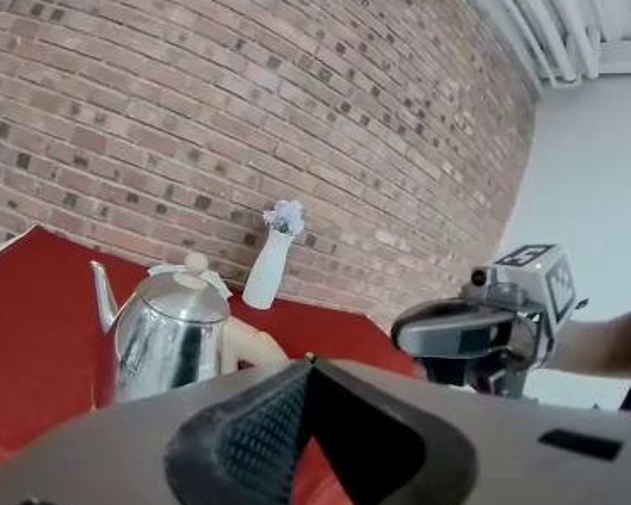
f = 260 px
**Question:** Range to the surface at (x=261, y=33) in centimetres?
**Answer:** 60.0 cm from the camera.

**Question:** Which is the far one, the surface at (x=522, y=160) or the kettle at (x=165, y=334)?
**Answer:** My answer is the surface at (x=522, y=160).

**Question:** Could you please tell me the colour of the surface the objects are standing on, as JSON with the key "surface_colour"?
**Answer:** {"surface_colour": "red"}

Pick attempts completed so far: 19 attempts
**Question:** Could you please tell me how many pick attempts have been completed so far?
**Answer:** So far, 19 pick attempts have been completed.

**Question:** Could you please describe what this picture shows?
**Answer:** A shiny metal kettle and a white vase of pale flowers stand on a red surface in front of a brick wall, with gripper jaws in the foreground and another gripper-like device on the right.

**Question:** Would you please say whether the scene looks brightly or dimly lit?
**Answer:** The scene looks brightly lit.

